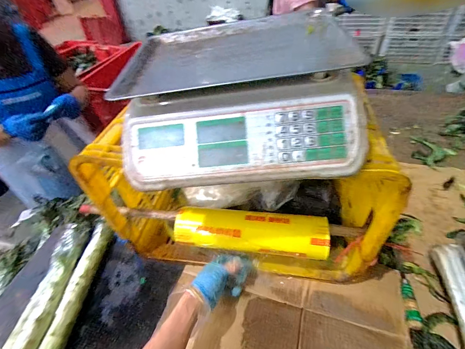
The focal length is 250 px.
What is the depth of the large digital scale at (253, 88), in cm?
37.9
